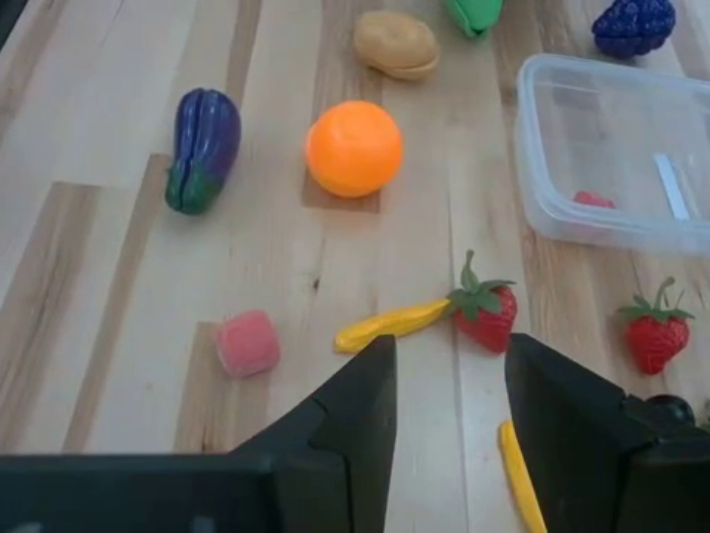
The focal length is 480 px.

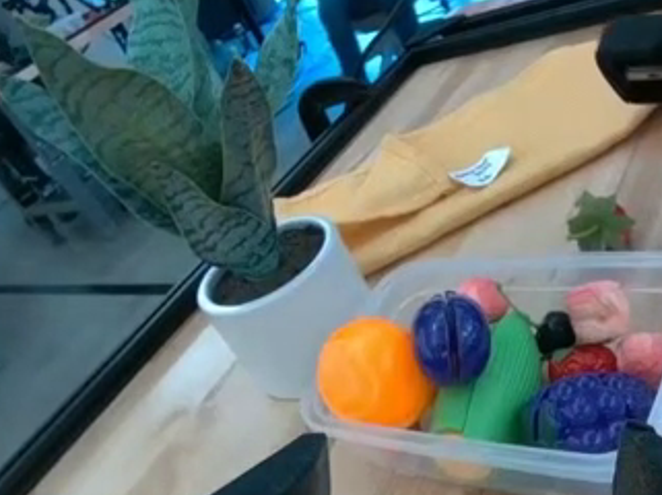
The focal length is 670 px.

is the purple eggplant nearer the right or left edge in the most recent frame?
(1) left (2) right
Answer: 2
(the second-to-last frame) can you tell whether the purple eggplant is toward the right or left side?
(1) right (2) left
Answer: 2
